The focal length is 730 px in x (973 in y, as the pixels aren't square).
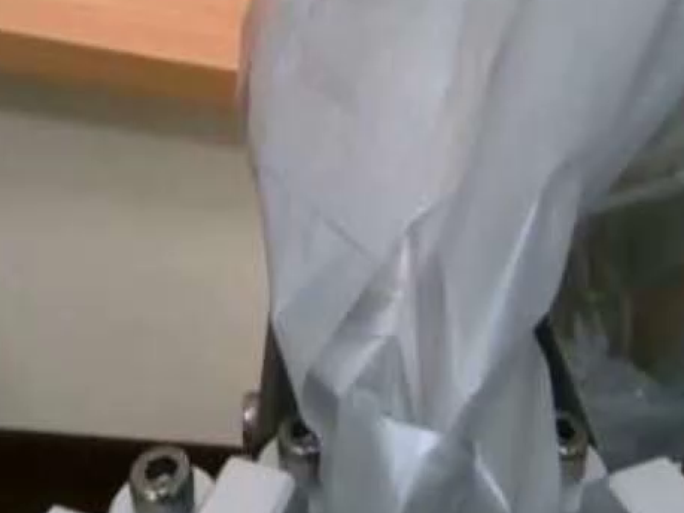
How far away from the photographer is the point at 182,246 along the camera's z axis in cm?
34.2

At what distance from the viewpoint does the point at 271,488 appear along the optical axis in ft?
0.302

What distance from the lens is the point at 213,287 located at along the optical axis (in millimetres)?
352

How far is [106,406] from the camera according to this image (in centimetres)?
36.8

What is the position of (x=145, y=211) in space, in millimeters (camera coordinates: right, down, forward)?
(-91, -16, 332)

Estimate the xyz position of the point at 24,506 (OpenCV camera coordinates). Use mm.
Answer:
(-275, 162, 619)

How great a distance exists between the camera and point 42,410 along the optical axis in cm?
36.4

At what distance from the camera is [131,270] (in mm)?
342

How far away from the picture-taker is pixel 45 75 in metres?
0.286

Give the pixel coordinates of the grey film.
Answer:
(444, 340)

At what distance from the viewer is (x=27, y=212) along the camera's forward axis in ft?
1.064
